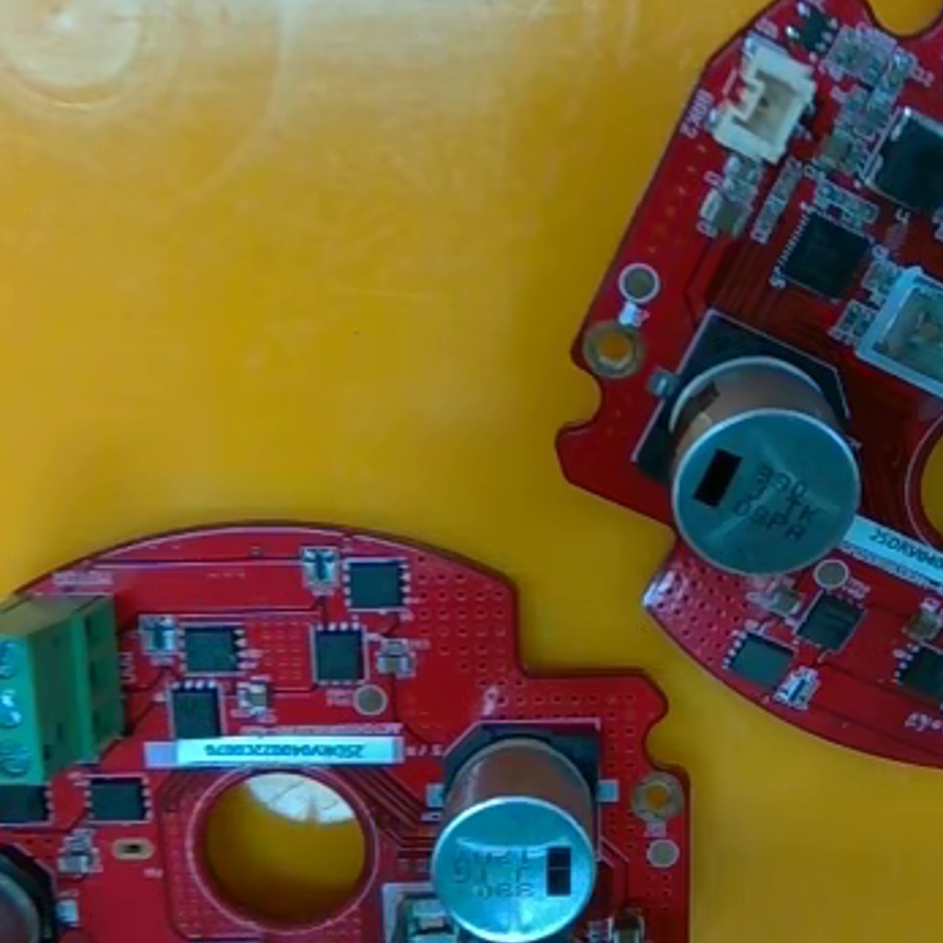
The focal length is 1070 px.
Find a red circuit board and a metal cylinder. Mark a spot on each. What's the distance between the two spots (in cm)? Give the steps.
Red circuit board: pixel (131, 914), depth: about 12.2 cm
Metal cylinder: pixel (751, 460), depth: about 9.0 cm
Gap across the image: about 8.3 cm
Depth gap = 12.2 - 9.0 = 3.2 cm
Total distance = sqrt(gap across the image^2 + depth gap^2) = sqrt(8.3^2 + 3.2^2) = 8.9 cm
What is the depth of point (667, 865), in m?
0.124
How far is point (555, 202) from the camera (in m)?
0.104
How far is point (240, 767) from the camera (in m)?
0.119
